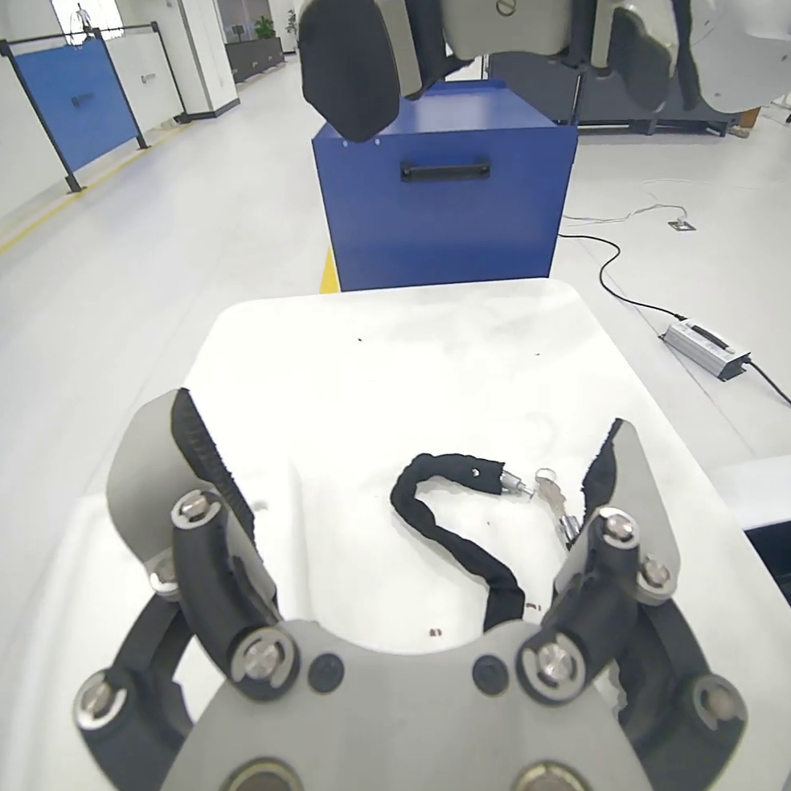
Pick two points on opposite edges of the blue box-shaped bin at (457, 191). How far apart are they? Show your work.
Real size ≈ 39.8 cm
Edges: (322, 191), (569, 173)
Size in the image = √((569 - 322)² + (191 - 173)²) = 248 px
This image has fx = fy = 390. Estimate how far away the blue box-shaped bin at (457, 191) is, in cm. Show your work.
Depth = focal length × real size / size in the image = 390 × 39.8 / 248 = 62.6 cm
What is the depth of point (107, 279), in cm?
201.3
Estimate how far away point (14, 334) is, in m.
1.697
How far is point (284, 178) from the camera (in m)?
2.966
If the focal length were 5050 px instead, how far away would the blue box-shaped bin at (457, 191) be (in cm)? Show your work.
Depth = focal length × real size / size in the image = 5050 × 39.8 / 248 = 810.4 cm
